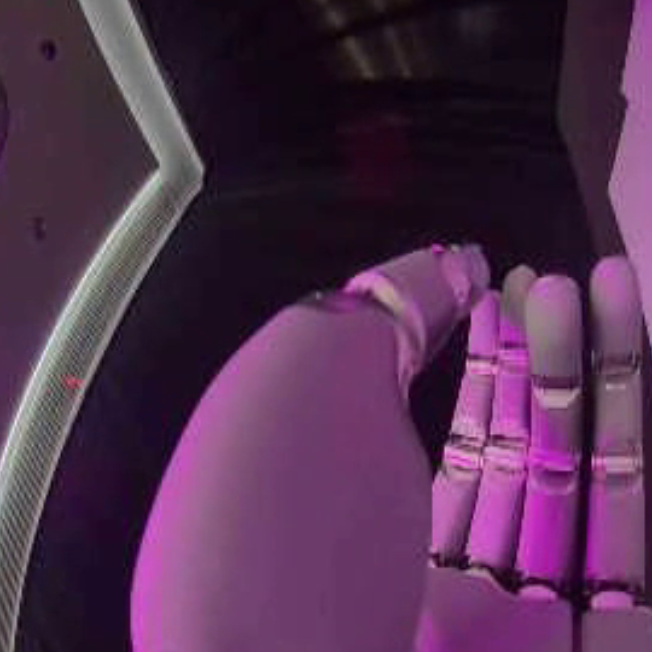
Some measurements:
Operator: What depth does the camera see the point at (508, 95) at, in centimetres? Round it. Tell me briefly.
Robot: The range from the camera to the point at (508, 95) is 88cm.
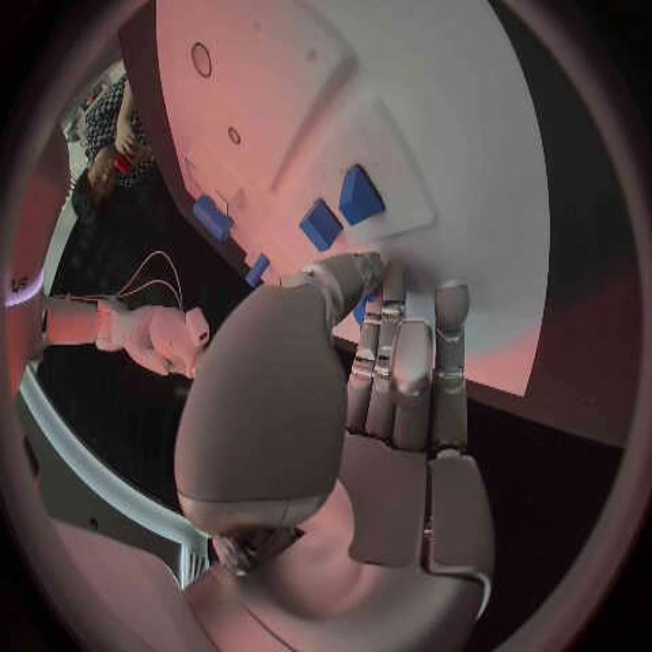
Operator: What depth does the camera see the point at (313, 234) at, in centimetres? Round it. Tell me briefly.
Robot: The range from the camera to the point at (313, 234) is 11cm.
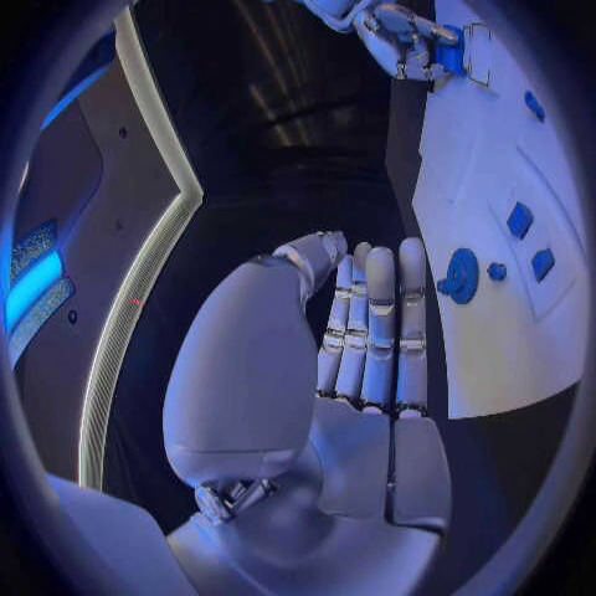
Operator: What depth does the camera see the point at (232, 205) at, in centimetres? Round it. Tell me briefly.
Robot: The range from the camera to the point at (232, 205) is 130cm.
